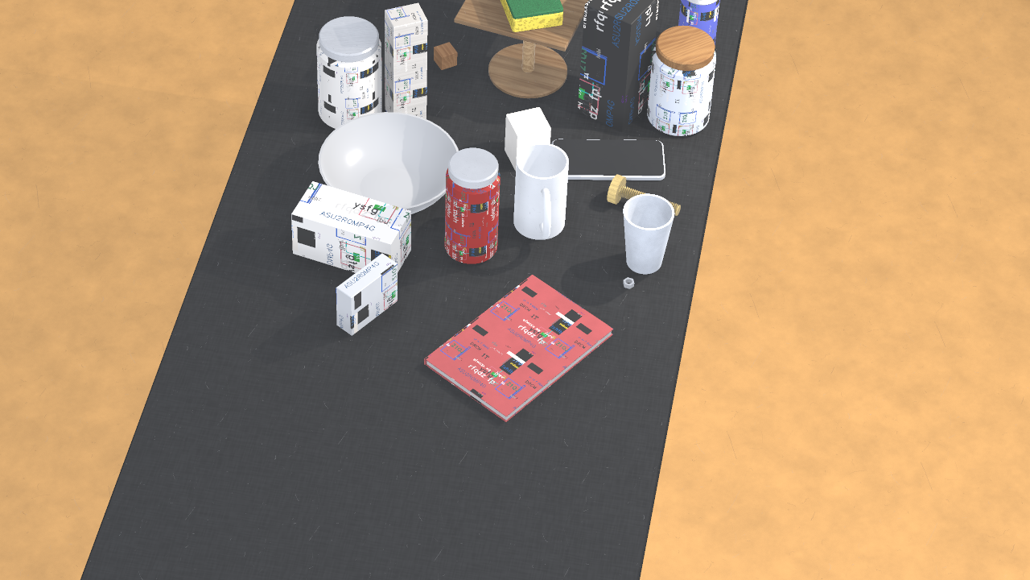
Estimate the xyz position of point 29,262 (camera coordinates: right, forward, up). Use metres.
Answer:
(-0.816, 4.484, 0.047)

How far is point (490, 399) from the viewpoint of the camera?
328.2cm

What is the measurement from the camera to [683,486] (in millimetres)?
4195

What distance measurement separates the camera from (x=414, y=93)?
359.9 cm

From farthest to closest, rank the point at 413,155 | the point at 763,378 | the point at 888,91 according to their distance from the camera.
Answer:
the point at 888,91 > the point at 763,378 > the point at 413,155

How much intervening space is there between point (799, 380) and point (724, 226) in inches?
14.41

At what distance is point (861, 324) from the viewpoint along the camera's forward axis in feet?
14.593

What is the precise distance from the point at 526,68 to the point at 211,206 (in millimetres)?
1053

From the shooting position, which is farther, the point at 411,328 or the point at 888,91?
the point at 888,91

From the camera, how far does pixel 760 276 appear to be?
4516 mm

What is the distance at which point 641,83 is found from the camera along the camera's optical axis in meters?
3.623

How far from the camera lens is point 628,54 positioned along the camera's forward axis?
3536mm

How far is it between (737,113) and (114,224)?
3.704 feet

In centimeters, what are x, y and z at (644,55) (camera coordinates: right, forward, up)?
(17.4, 358.7, 31.4)

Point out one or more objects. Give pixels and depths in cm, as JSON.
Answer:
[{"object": "box", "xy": [348, 229], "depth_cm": 338.9}, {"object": "phone", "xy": [614, 159], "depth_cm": 358.9}]

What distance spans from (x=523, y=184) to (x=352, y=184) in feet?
0.826

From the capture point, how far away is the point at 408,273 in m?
3.441

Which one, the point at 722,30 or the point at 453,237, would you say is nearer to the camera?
the point at 453,237
